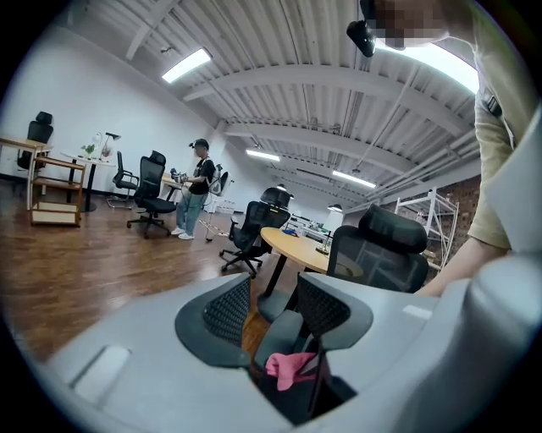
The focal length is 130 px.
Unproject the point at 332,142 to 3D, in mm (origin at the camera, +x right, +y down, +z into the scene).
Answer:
(1285, -1526, 2444)

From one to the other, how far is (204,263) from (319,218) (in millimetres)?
4676

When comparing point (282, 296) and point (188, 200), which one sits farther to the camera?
point (188, 200)

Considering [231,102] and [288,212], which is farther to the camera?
[231,102]

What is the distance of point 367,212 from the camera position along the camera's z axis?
1.568 ft

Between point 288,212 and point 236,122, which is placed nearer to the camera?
point 288,212

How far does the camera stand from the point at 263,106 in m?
2.353

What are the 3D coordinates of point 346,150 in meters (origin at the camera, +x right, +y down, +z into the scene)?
(1.559, -1.325, 2.346)

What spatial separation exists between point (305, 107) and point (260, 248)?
2622 millimetres

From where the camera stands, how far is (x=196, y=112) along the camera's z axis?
256.9 cm

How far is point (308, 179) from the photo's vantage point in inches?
204.58

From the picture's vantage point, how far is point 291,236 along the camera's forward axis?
132.5 cm

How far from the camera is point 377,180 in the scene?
342.8 cm

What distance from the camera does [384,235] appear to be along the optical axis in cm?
46.4

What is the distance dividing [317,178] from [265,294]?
446.6 cm

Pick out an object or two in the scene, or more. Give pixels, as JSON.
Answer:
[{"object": "cloth", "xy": [287, 368]}]

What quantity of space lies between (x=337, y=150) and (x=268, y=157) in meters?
2.094

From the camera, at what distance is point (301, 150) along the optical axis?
150.69 inches
